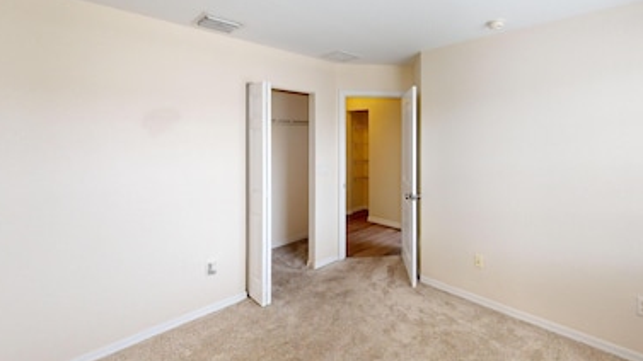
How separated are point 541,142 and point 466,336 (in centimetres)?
158

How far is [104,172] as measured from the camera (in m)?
2.69

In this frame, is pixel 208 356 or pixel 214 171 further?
pixel 214 171

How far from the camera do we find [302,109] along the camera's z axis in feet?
15.3

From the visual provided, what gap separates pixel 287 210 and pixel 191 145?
6.64 ft

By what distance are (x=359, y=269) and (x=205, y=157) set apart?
1.96m

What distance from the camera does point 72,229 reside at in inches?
103

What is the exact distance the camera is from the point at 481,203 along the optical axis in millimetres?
2642

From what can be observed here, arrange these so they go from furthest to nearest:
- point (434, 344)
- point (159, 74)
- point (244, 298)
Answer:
point (244, 298), point (159, 74), point (434, 344)

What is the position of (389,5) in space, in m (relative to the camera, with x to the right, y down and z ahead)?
(0.48, -1.20, 1.97)

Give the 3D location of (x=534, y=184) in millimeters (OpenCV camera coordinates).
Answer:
(1719, 39, 2222)

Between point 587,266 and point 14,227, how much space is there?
3683 mm

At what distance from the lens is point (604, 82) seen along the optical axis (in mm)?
1716

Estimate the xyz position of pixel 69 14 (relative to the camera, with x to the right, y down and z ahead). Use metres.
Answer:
(-1.55, -1.12, 2.40)

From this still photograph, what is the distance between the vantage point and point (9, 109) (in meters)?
2.34

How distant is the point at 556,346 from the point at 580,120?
5.32 feet

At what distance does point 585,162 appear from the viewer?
1.89 metres

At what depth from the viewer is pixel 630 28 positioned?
1539 mm

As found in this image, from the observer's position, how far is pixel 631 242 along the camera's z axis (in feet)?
5.71

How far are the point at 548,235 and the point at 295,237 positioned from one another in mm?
3400

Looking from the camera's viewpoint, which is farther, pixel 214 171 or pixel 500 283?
pixel 214 171

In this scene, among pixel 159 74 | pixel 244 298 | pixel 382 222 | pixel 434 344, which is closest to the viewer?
pixel 434 344

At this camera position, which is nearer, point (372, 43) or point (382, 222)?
point (372, 43)
